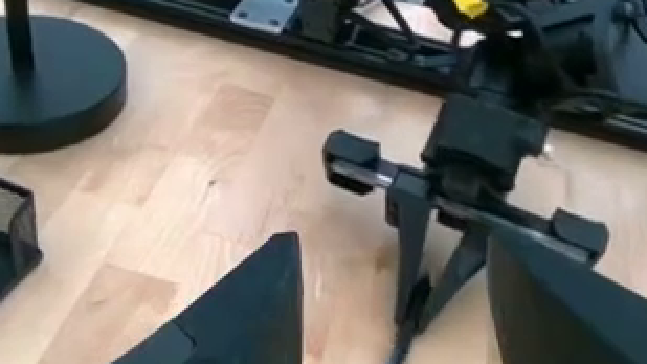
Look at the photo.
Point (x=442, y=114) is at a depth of 0.41m.
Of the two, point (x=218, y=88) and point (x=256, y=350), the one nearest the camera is point (x=256, y=350).
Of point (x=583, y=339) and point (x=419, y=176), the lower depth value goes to point (x=583, y=339).
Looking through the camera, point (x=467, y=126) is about 0.40m away.
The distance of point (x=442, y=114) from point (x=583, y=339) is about 0.35m.
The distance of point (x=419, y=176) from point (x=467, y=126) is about 0.05m.
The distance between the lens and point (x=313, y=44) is 0.62m.
